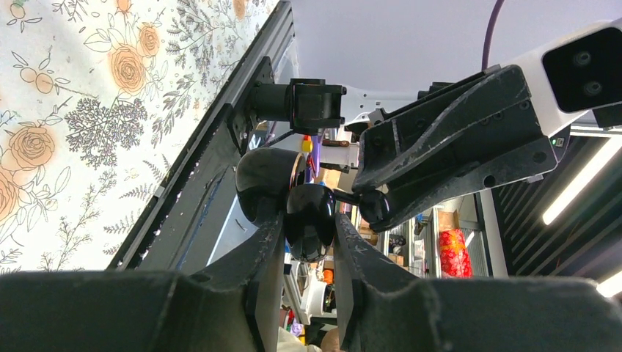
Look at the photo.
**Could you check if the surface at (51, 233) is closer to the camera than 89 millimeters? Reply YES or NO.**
NO

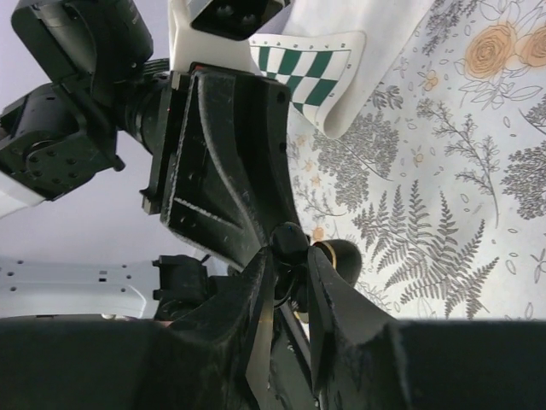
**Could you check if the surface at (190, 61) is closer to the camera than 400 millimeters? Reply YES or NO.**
YES

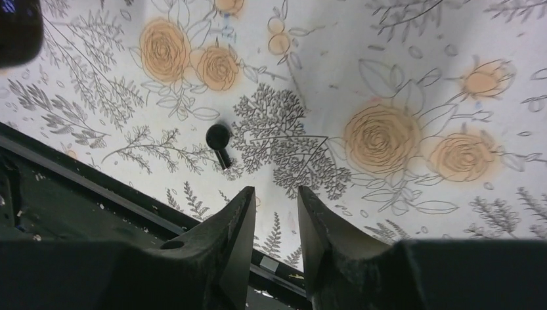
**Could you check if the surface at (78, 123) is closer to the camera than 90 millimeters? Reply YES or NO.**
NO

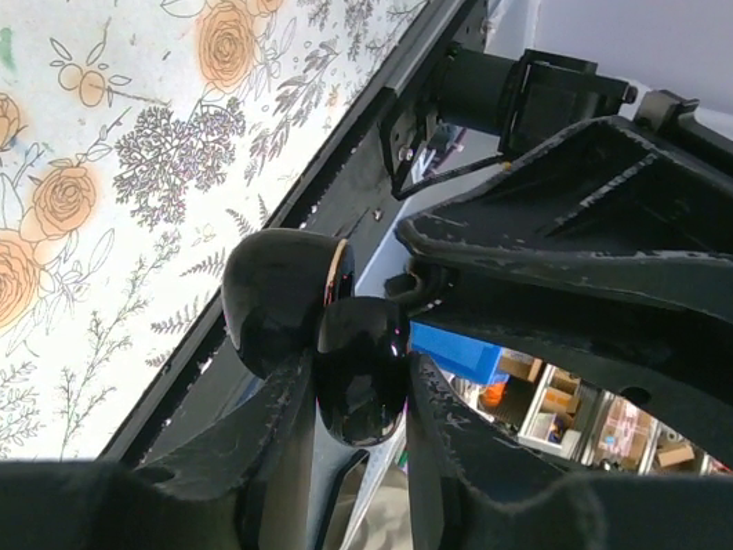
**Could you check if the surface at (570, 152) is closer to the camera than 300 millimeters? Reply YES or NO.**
YES

